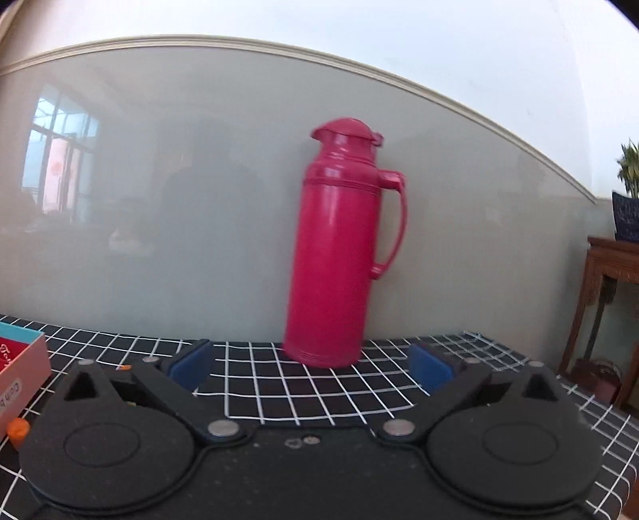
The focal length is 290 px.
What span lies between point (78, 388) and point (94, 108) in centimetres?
55.6

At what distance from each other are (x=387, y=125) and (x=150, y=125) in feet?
1.463

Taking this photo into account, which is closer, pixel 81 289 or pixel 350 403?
pixel 350 403

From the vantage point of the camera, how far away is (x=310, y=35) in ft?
1.507

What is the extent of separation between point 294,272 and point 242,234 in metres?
0.114

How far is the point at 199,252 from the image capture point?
18.58 inches

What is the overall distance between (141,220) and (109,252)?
8.2 cm

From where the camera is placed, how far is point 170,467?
4.1cm

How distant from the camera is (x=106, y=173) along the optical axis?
401 mm

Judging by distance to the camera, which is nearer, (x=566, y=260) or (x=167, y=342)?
(x=167, y=342)

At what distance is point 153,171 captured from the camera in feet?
1.400

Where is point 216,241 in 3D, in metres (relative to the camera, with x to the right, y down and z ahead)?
(-0.162, -0.053, 0.478)

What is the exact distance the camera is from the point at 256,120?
0.461 metres

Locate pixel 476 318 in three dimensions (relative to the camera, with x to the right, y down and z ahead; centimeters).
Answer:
(41.8, 11.7, 67.5)

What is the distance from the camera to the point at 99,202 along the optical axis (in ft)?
1.331

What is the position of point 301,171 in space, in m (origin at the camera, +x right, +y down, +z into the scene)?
(-0.020, -0.176, 0.499)

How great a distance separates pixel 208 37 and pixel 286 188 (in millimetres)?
340

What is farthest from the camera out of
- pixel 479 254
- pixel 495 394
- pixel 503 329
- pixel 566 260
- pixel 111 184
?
pixel 566 260

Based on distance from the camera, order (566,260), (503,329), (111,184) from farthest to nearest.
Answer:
(566,260) → (503,329) → (111,184)

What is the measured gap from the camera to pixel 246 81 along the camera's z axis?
1.447 feet

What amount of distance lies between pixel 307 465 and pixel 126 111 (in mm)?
571

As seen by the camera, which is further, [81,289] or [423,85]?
[423,85]

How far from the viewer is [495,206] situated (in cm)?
64.2
